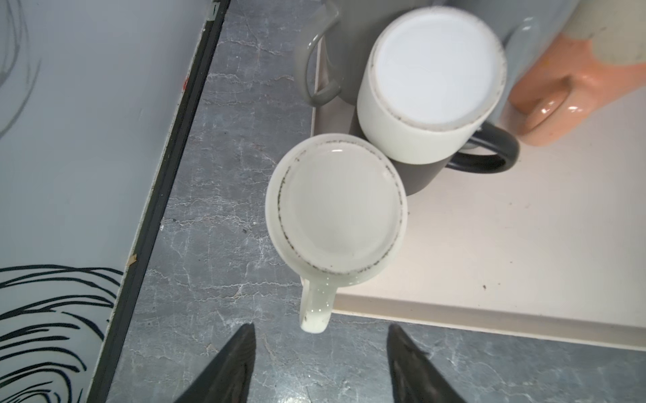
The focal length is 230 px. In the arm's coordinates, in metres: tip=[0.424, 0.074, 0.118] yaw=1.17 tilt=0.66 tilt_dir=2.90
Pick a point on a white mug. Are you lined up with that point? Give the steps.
White mug: pixel (335, 209)
Spot straight below the gripper: (326, 311)
Gap right in the image ≈ 0.007 m
Gap up in the image ≈ 0.053 m
Image right, in the arm's axes = (cos(yaw), sin(yaw)) = (cos(1.17), sin(1.17)) = (0.390, 0.921)
Image up, in the arm's axes = (-sin(yaw), cos(yaw)) = (-0.921, 0.390)
Move = gap right × image right + gap up × image up = 0.007 × (0.390, 0.921) + 0.053 × (-0.921, 0.390) = (-0.046, 0.027) m
New position = tip + move = (0.424, 0.074) + (-0.046, 0.027) = (0.378, 0.101) m
Distance to move = √((-0.046)² + 0.027²) = 0.053 m
Lined up (within 0.02 m)? 0.053 ≥ 0.02, so no
